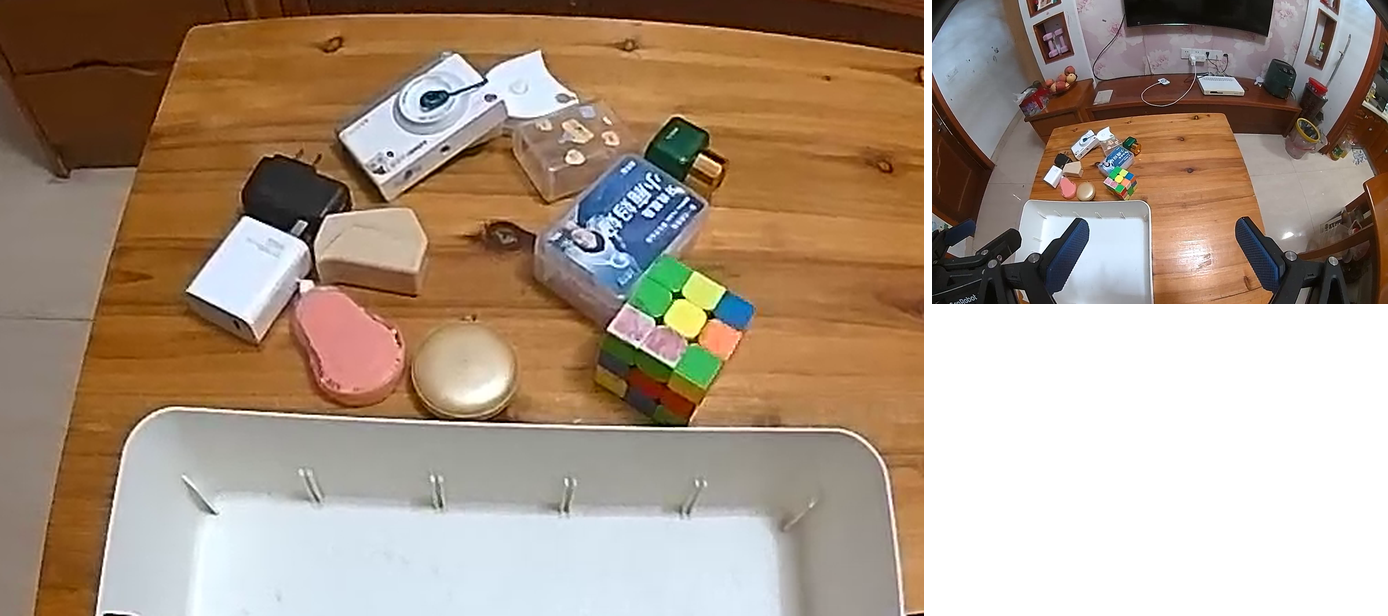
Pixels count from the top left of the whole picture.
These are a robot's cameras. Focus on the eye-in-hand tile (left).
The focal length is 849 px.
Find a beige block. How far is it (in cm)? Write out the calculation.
Location: (377, 249)
Edges: (315, 239), (426, 255)
Apparent span = √((426 - 315)² + (255 - 239)²) = 112 px
Physical span ≈ 6.0 cm
Distance = focal length · physical span / apparent span = 849 · 6.0 / 112 = 45.5 cm
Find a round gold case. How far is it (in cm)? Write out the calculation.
Location: (465, 369)
Edges: (407, 371), (518, 371)
Apparent span = 518 - 407 = 111 px
Physical span ≈ 5.4 cm
Distance = focal length · physical span / apparent span = 849 · 5.4 / 111 = 41.3 cm
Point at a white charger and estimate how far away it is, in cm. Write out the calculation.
Location: (246, 279)
Edges: (216, 323), (285, 233)
Apparent span = √((285 - 216)² + (323 - 233)²) = 113 px
Physical span ≈ 5.9 cm
Distance = focal length · physical span / apparent span = 849 · 5.9 / 113 = 44.3 cm
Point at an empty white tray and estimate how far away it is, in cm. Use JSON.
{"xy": [511, 438], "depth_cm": 33.1}
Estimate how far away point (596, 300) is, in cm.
42.6
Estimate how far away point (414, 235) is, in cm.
43.7
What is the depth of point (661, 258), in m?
0.40
